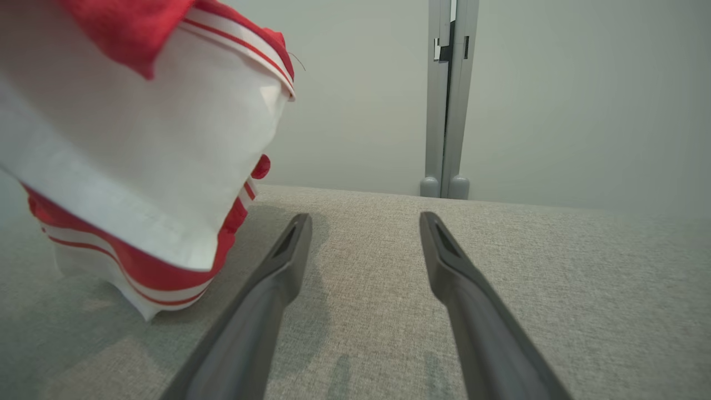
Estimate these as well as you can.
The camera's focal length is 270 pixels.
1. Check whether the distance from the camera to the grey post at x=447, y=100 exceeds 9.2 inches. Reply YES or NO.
YES
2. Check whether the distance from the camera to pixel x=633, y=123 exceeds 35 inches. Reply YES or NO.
NO
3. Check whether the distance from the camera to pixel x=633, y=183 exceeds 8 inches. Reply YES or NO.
YES
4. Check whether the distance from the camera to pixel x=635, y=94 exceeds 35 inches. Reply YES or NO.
NO
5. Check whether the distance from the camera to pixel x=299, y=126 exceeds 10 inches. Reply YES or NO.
YES
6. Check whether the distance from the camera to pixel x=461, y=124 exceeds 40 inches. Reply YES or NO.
NO
